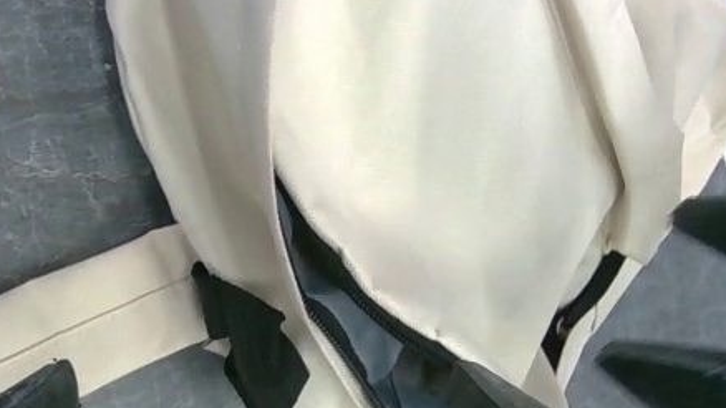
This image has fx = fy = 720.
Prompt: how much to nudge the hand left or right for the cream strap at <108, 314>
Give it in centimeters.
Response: Left: 6.2 centimetres

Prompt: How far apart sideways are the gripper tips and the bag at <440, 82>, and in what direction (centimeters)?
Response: Right: 6.7 centimetres

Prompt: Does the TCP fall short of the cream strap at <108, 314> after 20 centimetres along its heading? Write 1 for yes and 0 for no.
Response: 0

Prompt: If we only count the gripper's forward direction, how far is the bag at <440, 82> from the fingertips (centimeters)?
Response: 15.7 centimetres

